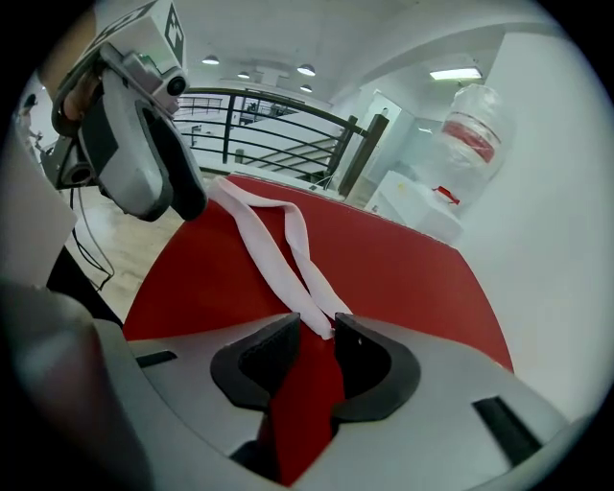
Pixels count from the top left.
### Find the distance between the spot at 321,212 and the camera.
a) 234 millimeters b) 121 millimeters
a) 234 millimeters

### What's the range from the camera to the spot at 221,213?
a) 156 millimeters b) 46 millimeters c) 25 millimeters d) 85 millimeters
a) 156 millimeters

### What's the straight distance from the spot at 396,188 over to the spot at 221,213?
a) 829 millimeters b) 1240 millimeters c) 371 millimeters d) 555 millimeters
d) 555 millimeters

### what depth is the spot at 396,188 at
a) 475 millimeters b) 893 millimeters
a) 475 millimeters

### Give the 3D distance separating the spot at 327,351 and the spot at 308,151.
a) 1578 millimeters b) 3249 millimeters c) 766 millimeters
b) 3249 millimeters

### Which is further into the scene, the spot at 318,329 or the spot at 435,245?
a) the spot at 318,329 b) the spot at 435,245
b) the spot at 435,245

